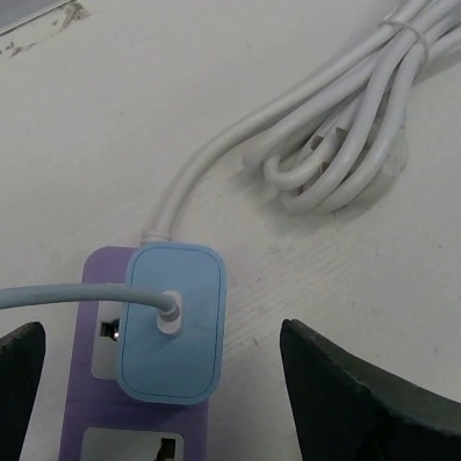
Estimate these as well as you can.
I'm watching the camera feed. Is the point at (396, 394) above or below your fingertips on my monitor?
Below.
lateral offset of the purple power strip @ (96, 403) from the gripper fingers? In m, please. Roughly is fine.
Left 0.02 m.
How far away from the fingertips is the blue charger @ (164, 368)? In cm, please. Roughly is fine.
3 cm.
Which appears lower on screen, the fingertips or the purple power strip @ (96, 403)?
The purple power strip @ (96, 403).
